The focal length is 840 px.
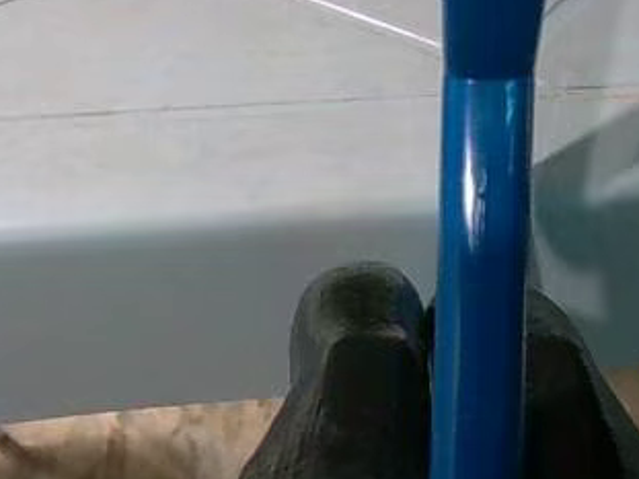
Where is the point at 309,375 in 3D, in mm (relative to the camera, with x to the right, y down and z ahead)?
(-1, 12, 74)

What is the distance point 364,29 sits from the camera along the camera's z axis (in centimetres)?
19.0

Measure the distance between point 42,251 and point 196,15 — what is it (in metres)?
0.088

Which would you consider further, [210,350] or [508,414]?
[210,350]

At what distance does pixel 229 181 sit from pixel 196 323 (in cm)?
2.4

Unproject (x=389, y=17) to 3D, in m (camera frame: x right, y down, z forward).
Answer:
(0.016, -0.051, 0.194)

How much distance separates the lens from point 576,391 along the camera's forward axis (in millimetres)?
69

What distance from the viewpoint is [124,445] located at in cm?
103.2

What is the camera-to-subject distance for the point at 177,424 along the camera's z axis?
3.455 ft

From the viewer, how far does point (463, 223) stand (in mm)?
60

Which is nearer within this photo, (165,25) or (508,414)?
(508,414)

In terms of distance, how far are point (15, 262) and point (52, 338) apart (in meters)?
0.014

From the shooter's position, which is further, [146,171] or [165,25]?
[165,25]

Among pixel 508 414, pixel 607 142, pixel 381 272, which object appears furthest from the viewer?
pixel 607 142

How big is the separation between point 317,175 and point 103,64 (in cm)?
6.4

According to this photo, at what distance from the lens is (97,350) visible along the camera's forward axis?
0.137 m

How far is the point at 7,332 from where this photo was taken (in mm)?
136

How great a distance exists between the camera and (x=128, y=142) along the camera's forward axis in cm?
15.3

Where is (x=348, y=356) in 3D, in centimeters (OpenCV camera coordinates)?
(0.3, 1.0, 7.2)

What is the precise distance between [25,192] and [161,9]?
0.262 feet

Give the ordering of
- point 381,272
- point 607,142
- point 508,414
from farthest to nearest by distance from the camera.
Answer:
point 607,142
point 381,272
point 508,414

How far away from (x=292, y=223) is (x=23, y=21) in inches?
4.12

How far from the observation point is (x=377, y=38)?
0.611ft
